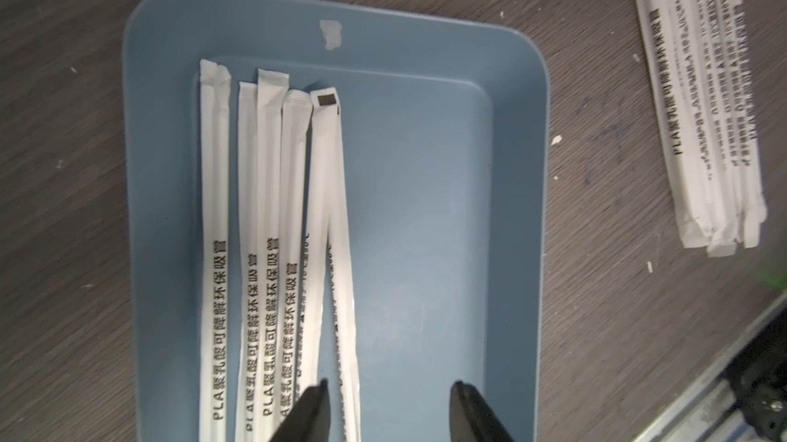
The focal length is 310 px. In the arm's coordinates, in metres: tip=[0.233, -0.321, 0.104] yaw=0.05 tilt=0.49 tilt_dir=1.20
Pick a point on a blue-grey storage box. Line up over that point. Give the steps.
Blue-grey storage box: at (442, 84)
Going straight down, the gripper lands at: (351, 323)
Offset right in the picture ≈ 0.054 m
Offset up in the picture ≈ 0.128 m
Picture right, in the arm's axes = (cos(yaw), sin(yaw)) = (cos(0.05), sin(0.05)) = (0.999, 0.050)
Picture up, in the arm's axes = (-sin(yaw), cos(yaw)) = (-0.050, 0.999)
Move = offset right * picture right + offset up * picture up = 0.054 * (0.999, 0.050) + 0.128 * (-0.050, 0.999) = (0.048, 0.131) m
Target = tip + move = (0.233, -0.321) + (0.048, 0.131) = (0.281, -0.190) m
Length of the move = sqrt(0.048^2 + 0.131^2) = 0.140 m
Lined up to begin with (within 0.02 m)? 0.140 >= 0.02, so no
